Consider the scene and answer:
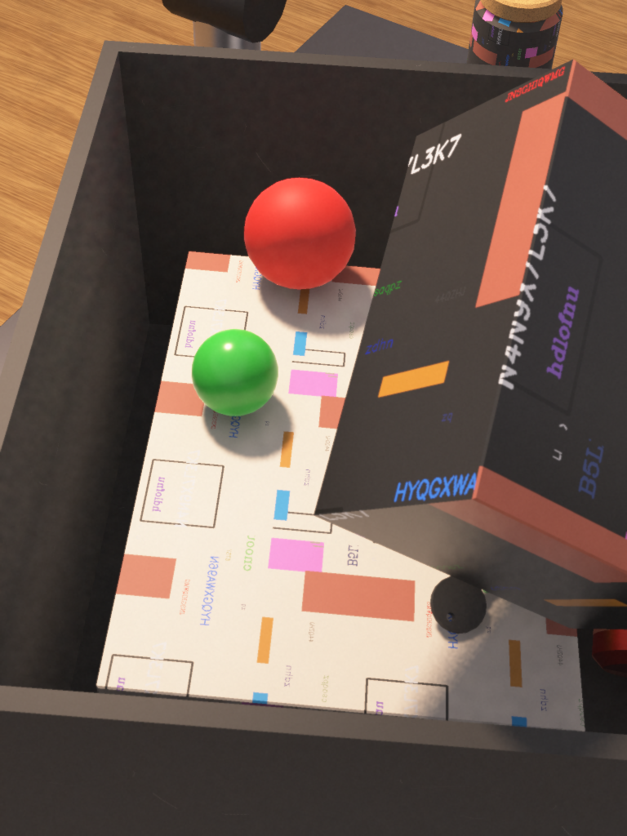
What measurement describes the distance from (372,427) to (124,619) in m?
0.150

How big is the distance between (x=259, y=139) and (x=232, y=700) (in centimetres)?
34.7

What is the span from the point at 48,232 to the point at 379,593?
0.755 ft

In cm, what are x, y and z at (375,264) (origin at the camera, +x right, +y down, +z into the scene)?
(4.0, -9.8, 78.8)

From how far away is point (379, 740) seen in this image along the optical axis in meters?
0.428

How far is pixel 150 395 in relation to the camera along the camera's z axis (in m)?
0.806

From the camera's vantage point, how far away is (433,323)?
0.460m

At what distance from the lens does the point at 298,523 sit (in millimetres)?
574

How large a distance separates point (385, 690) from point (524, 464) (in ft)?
0.491

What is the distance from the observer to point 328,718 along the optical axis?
0.432 metres

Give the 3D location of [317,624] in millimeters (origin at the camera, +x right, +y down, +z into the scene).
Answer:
(2, 90, 538)

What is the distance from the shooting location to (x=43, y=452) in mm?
575

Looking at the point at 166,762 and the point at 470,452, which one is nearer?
the point at 470,452

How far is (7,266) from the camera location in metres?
1.745

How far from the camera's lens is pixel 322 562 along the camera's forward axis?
56.0cm

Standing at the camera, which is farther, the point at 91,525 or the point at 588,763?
the point at 91,525

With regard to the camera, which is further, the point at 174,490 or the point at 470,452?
the point at 174,490
